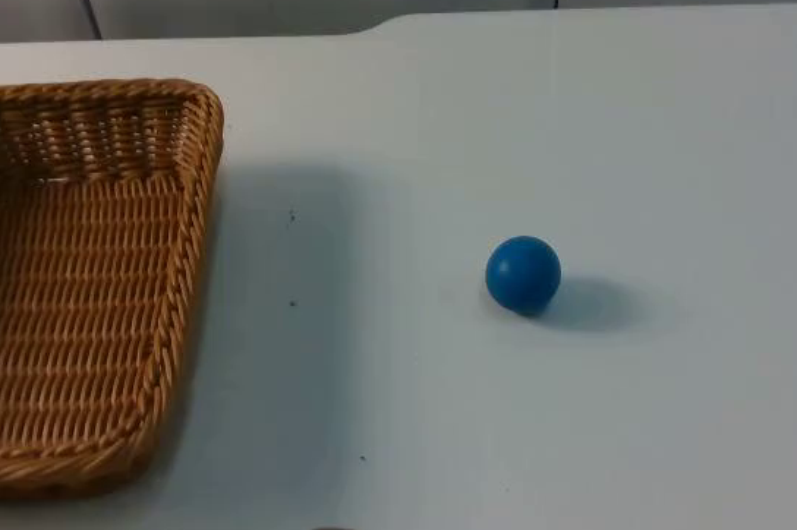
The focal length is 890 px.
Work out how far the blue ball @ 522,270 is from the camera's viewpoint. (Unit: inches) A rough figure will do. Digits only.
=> 20
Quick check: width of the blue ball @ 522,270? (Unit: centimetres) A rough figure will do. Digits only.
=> 4
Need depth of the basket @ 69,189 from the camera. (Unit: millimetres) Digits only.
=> 595
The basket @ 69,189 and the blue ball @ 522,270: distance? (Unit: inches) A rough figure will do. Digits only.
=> 12
